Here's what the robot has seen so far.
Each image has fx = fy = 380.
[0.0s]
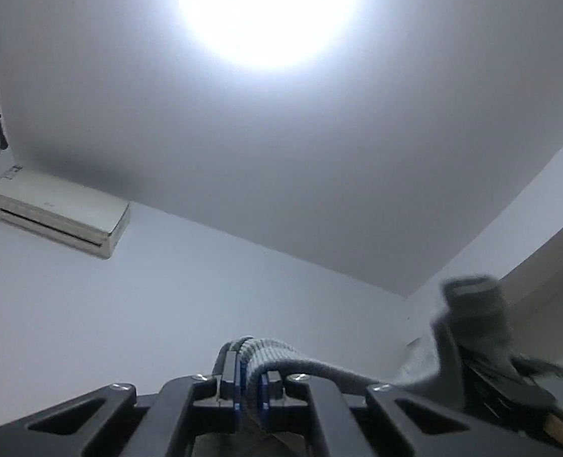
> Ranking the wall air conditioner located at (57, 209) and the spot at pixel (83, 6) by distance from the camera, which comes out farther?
the wall air conditioner located at (57, 209)
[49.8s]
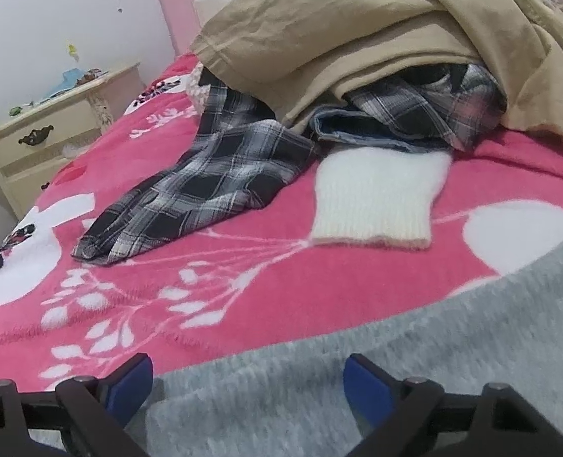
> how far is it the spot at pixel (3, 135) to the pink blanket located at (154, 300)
1.21m
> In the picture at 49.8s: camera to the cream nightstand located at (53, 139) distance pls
1.02m
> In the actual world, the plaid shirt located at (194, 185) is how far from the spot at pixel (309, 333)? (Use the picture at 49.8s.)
0.19m
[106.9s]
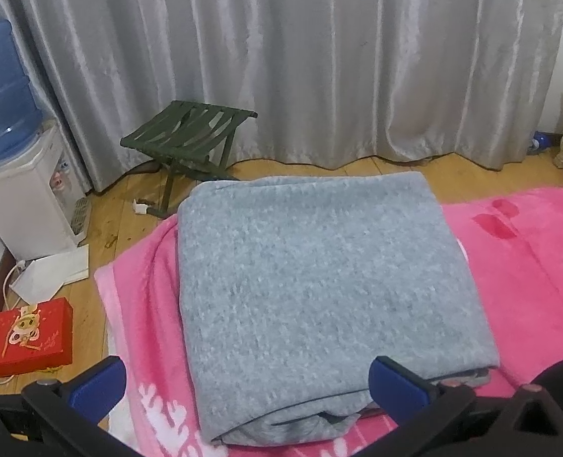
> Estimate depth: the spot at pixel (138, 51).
1.09m
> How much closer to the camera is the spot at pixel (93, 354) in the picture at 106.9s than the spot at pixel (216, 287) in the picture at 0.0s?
0.91m
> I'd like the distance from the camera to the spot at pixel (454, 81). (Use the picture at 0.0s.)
1.26m
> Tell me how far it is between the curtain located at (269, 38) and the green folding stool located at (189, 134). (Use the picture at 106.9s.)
0.41m
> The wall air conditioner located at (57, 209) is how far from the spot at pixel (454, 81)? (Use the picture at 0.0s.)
1.82m
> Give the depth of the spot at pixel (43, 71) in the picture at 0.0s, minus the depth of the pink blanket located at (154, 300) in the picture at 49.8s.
1.17m
